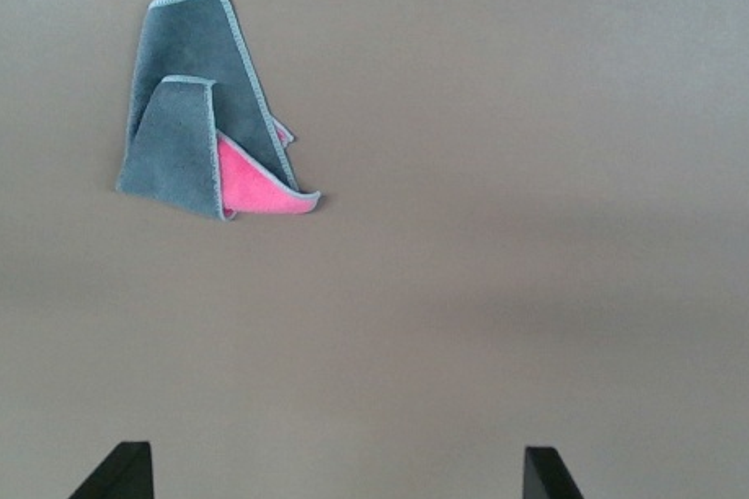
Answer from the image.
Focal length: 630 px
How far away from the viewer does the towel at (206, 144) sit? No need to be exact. It's 53 cm away.
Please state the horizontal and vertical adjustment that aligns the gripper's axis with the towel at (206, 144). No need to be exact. It's 14 cm to the left and 9 cm up.
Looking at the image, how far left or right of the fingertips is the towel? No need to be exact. For the towel: 14 cm to the left.
